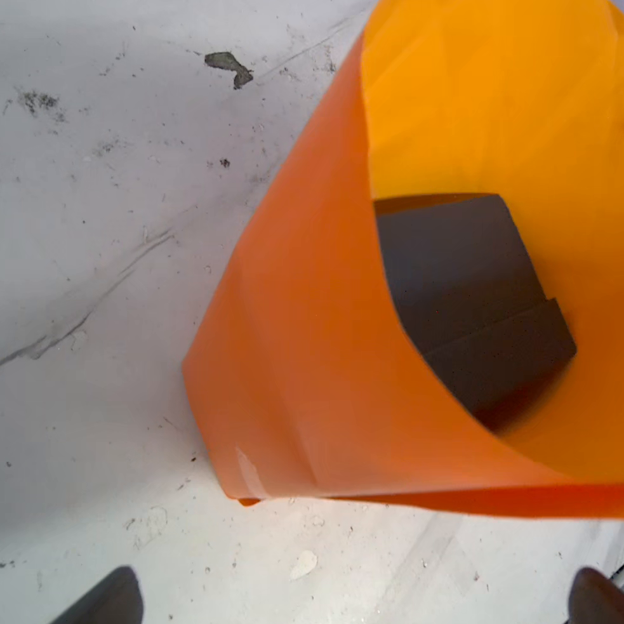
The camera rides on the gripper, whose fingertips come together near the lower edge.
Prompt: How far across, left or right, is the small dark scrap @ column 220, row 60 from the jaws?
Response: 9.2 cm left, more or less.

Prompt: camera to the small dark scrap @ column 220, row 60 distance pls
Response: About 29.7 cm.

Prompt: vertical offset, wrist-cam image, gripper line to the small dark scrap @ column 220, row 60
Response: Just 12.2 cm up.

